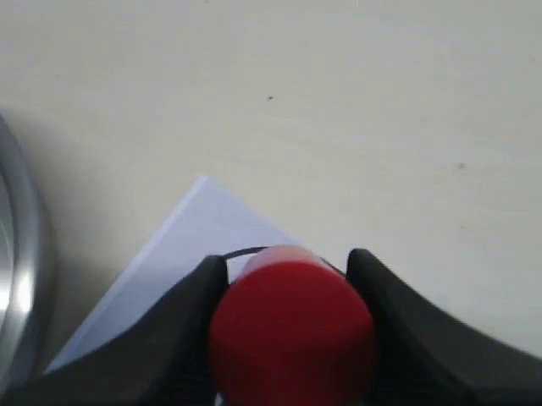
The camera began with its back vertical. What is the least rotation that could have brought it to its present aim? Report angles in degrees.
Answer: 75
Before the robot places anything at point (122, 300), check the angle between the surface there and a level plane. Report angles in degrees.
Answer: 0
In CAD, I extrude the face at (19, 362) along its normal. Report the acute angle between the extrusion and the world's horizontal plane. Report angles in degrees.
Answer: 9
